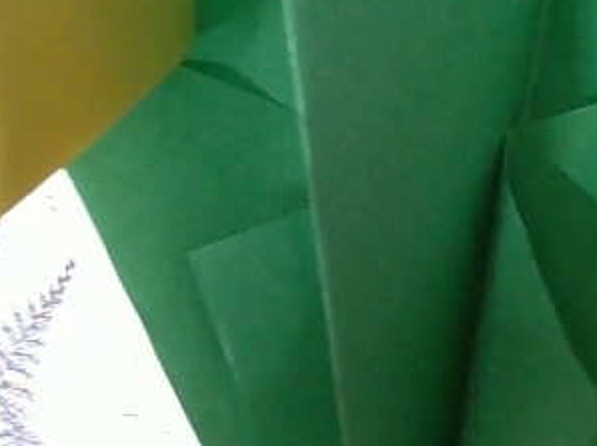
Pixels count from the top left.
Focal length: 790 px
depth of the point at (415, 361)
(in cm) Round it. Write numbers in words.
eight centimetres
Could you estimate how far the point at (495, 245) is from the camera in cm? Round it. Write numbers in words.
nine centimetres
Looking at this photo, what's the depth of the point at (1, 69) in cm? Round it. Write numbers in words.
six centimetres
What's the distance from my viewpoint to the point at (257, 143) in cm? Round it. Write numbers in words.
ten centimetres
